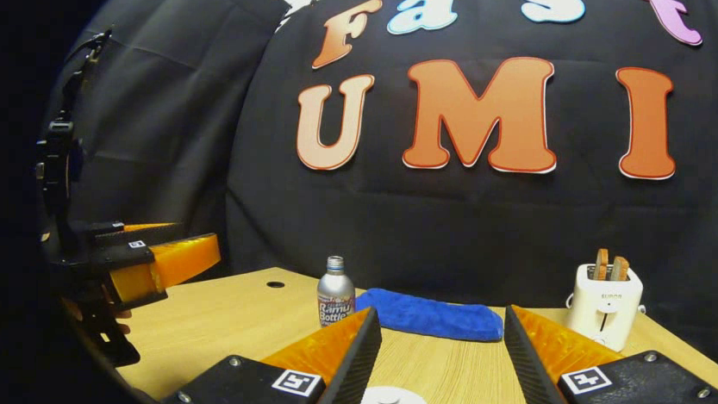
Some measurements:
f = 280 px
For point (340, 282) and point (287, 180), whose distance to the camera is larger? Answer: point (287, 180)
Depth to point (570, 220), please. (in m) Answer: 0.44
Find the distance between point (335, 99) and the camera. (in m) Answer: 0.81
